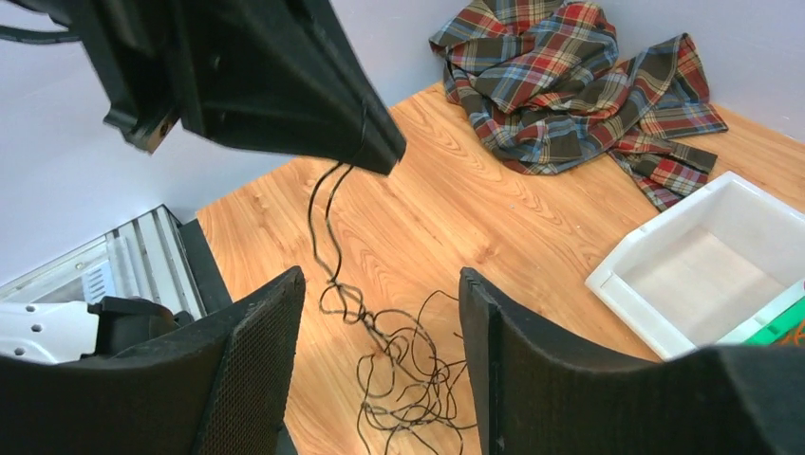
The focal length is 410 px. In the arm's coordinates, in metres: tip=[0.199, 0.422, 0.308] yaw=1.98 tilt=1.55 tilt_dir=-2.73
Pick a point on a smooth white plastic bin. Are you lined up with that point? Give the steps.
Smooth white plastic bin: at (694, 274)
Spot straight below the gripper: (437, 446)
Error right in the picture ≈ 0.285 m
Error up in the picture ≈ 0.157 m
Picture right, in the arm's axes = (cos(yaw), sin(yaw)) = (cos(1.98), sin(1.98)) = (-0.398, 0.917)
Picture up, in the arm's axes = (-sin(yaw), cos(yaw)) = (-0.917, -0.398)
Move = error right · picture right + error up · picture up = 0.285 · (-0.398, 0.917) + 0.157 · (-0.917, -0.398) = (-0.257, 0.199) m
New position = tip + move = (0.199, 0.422) + (-0.257, 0.199) = (-0.058, 0.621) m
Distance to move = √((-0.257)² + 0.199²) = 0.325 m
Lined up (within 0.02 m)? 0.325 ≥ 0.02, so no
